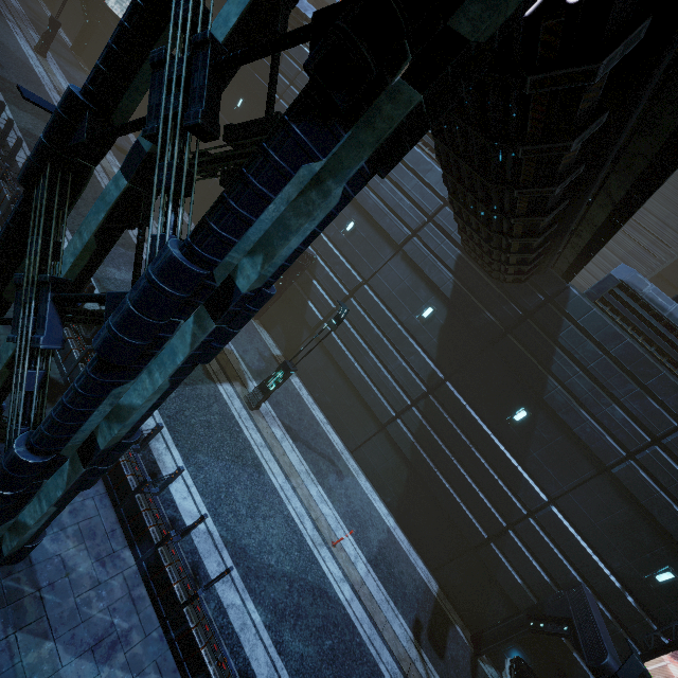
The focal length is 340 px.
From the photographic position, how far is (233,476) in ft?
34.3

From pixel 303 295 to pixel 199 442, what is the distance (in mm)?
9796

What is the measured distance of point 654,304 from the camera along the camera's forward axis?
12.4 meters

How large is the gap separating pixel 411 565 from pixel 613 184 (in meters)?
14.7

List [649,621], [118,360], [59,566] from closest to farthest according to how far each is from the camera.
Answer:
[118,360]
[59,566]
[649,621]

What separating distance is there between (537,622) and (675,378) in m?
10.1

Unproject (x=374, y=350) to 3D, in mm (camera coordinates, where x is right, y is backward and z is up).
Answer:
(1701, -16250, -533)

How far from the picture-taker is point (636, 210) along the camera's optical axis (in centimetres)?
705

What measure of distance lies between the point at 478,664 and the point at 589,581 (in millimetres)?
5276

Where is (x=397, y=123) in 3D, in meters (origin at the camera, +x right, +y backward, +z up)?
(0.52, -3.02, 1.92)

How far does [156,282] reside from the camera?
2910mm

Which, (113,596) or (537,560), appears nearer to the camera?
(113,596)

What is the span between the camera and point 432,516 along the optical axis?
14.9 m

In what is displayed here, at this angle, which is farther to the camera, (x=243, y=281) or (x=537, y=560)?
(x=537, y=560)

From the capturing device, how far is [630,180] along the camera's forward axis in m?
6.51

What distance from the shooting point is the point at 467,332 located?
581 inches

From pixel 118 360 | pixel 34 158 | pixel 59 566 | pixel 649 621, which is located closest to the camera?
pixel 118 360

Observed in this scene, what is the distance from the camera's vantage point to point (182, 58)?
3.05 metres

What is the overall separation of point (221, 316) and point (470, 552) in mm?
15481

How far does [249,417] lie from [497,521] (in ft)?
35.2

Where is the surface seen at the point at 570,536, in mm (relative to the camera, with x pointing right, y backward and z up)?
(8621, -12625, -7358)

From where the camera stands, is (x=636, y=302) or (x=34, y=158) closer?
(x=34, y=158)

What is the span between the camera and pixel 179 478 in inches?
357
